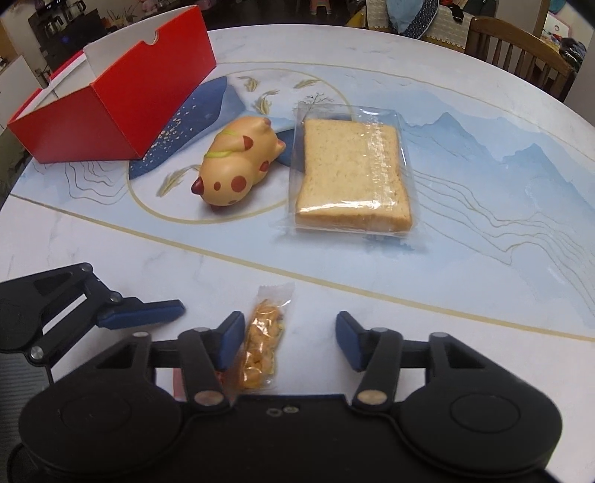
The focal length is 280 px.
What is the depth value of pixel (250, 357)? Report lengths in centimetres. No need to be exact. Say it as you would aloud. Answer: Fourteen centimetres
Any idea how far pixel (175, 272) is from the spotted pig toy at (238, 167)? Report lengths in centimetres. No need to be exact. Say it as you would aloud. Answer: Nine centimetres
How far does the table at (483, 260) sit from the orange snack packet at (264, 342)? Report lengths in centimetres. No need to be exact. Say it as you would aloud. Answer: Seventeen centimetres
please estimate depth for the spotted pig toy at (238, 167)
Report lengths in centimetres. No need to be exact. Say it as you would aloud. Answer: Eighteen centimetres
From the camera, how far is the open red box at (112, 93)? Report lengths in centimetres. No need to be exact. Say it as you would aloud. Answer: Eighteen centimetres
